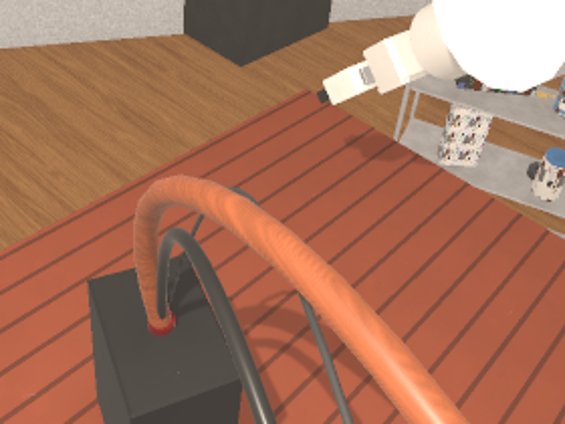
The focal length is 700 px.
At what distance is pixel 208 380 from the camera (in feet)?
1.44

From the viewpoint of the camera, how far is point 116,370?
442 millimetres

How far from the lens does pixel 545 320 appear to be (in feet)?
2.21

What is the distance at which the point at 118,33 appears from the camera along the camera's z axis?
2.36 meters

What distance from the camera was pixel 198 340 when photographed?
459 mm

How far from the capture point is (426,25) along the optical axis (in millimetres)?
511

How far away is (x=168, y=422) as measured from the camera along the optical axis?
441 mm
